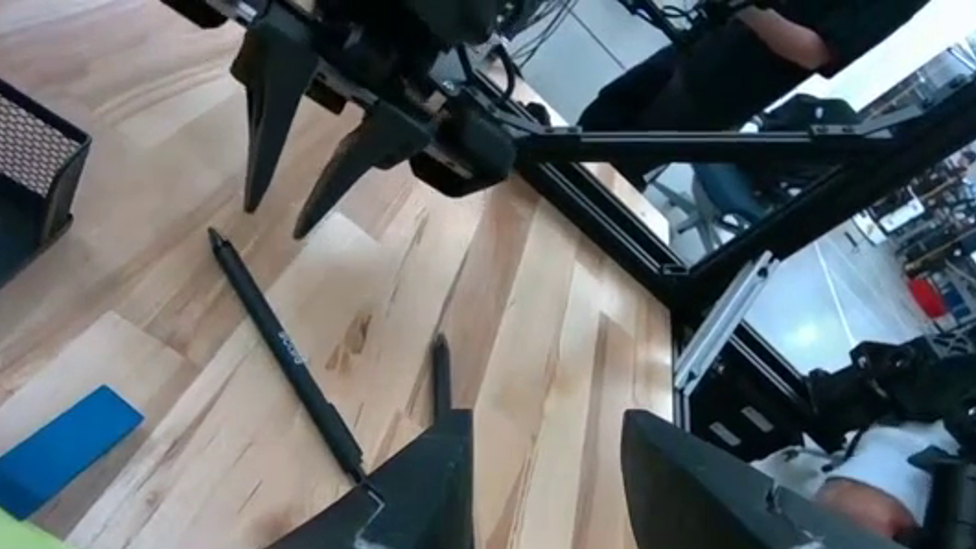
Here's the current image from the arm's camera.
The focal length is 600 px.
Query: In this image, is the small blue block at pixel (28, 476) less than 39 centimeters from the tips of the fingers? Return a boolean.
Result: True
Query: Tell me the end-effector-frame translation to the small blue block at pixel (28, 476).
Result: 16.9 centimeters left, 5.5 centimeters down and 7.2 centimeters forward
